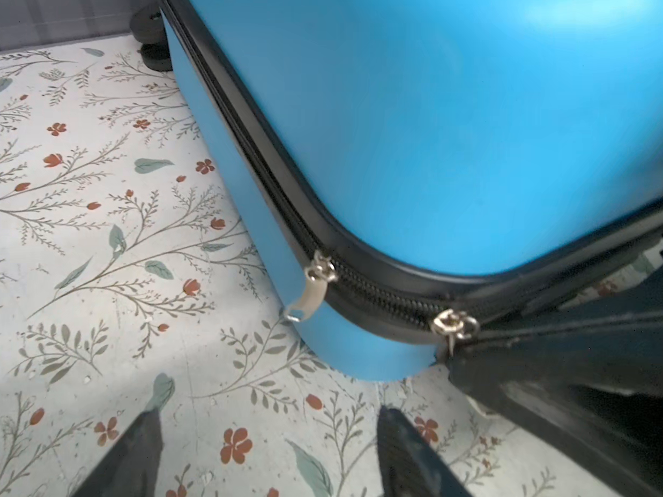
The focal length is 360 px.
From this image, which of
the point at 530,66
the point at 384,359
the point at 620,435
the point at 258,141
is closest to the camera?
the point at 530,66

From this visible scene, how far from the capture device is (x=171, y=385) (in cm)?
19.6

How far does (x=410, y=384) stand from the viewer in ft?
0.755

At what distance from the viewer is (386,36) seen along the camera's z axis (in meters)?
0.083

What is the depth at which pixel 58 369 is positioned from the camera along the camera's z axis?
18.6 cm

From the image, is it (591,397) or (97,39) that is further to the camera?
(97,39)

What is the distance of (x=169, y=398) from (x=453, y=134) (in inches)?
7.43

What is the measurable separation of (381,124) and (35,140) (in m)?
0.327

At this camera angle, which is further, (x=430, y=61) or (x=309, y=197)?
(x=309, y=197)

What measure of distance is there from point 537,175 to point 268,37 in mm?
95

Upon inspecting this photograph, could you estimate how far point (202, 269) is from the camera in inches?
9.43

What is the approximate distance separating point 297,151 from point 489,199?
68mm

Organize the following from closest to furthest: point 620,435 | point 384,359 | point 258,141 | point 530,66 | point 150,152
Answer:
point 530,66, point 620,435, point 258,141, point 384,359, point 150,152

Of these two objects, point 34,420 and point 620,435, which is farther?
point 34,420

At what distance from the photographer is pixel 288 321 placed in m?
0.234

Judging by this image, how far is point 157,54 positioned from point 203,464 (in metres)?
0.363

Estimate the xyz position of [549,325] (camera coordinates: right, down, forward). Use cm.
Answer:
(6.3, 2.1, 12.2)

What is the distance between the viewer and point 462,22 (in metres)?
0.074

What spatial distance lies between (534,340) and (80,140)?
341 mm

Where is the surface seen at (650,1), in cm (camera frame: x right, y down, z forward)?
(5.5, -4.1, 7.2)

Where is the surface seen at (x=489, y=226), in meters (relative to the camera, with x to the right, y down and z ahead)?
(0.041, -0.006, 0.107)

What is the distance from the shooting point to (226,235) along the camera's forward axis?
259 millimetres

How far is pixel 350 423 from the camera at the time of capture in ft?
0.689
